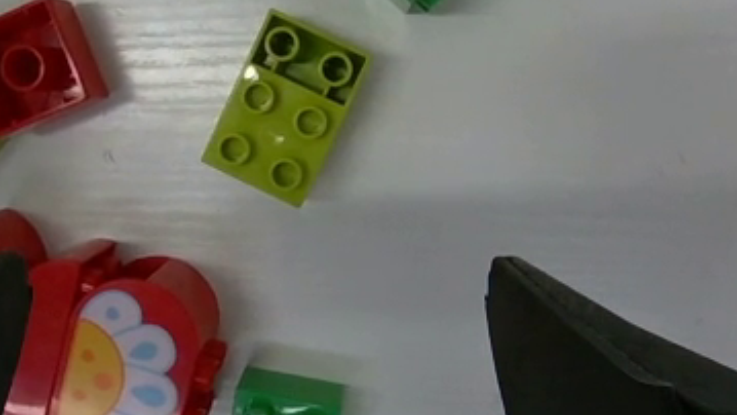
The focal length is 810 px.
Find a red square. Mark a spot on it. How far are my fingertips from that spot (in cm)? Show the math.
Where the fingertips would meet: pixel (253, 274), depth ≈ 14.9 cm
Red square: pixel (31, 68), depth ≈ 23.6 cm
Forward = object depth − fingertip depth = 23.6 − 14.9 = 8.7 cm
Right of the fingertips ≈ -6.8 cm
Down from the fingertips ≈ -4.9 cm
Total distance = √(forward² + right² + down²) = √(8.7² + (-6.8)² + (-4.9)²) = 12.1 cm
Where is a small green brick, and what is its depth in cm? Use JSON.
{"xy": [288, 413], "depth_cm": 23.3}
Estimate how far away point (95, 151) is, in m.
0.251
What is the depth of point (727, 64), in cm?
22.7
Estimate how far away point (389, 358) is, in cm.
24.7
